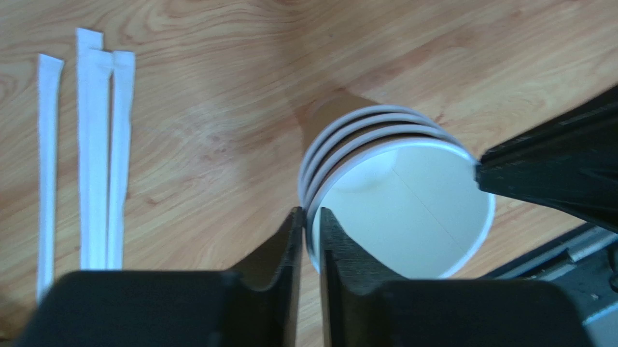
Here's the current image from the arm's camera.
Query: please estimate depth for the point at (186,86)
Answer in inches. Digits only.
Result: 9.4
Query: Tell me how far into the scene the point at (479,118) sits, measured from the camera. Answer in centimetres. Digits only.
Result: 29.5
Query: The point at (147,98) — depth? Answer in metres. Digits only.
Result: 0.237
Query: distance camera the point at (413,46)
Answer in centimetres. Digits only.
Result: 26.1
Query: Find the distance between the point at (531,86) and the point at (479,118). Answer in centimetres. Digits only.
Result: 5.8
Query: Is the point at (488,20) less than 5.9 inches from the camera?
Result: No.
